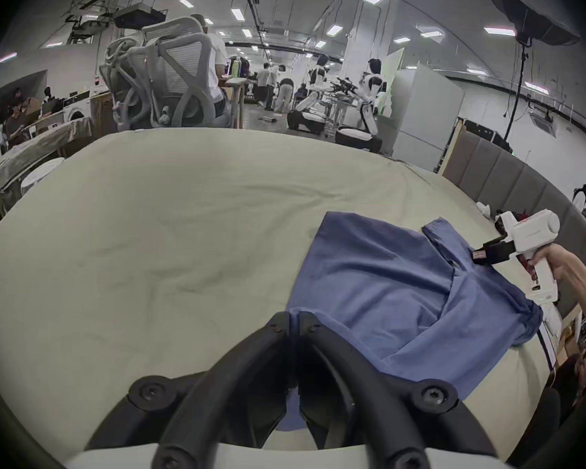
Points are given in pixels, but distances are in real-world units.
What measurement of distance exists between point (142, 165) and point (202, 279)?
412 mm

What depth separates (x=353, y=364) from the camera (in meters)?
0.063

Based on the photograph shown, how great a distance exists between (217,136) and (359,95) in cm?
246.3

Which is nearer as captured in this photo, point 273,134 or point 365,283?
point 365,283

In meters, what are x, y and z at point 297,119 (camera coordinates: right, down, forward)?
(0.083, -2.049, 3.129)

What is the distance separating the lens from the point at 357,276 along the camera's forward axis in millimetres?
233

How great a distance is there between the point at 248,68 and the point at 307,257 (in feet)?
6.767

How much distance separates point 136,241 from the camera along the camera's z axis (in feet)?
0.714

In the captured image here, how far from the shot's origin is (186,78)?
0.656 meters

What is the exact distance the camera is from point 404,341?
0.167m

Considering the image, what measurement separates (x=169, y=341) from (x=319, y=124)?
3705 mm

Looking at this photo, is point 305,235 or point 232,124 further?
point 232,124

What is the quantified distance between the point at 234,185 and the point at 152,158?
30.8cm

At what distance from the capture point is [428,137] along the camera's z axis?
2468 mm

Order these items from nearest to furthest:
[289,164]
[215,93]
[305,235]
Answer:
1. [305,235]
2. [289,164]
3. [215,93]

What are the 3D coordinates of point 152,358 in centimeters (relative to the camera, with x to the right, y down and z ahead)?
(-12.5, 11.2, 12.4)

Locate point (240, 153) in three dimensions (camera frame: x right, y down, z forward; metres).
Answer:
(-0.152, -0.230, 0.519)

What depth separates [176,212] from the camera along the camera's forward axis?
10.97 inches

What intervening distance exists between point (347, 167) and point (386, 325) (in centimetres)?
52.9

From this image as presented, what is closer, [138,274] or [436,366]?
[436,366]

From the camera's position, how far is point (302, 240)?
283 millimetres

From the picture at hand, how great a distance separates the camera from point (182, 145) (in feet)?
1.750

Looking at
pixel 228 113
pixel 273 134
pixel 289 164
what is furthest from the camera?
pixel 228 113
